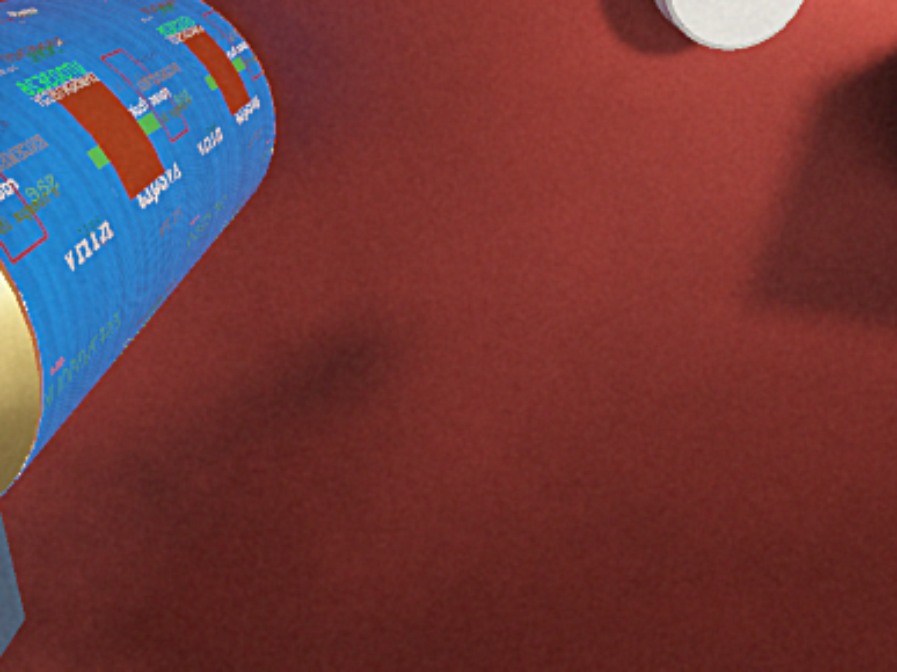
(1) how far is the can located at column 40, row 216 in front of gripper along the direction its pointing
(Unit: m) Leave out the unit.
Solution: 0.027
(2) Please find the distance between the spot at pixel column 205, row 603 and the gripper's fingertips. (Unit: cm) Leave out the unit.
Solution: 22.4
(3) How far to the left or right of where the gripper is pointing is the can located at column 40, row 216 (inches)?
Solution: left 2.2
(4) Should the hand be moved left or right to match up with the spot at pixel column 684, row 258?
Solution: right
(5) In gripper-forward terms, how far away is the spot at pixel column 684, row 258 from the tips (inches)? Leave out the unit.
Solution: 5.2
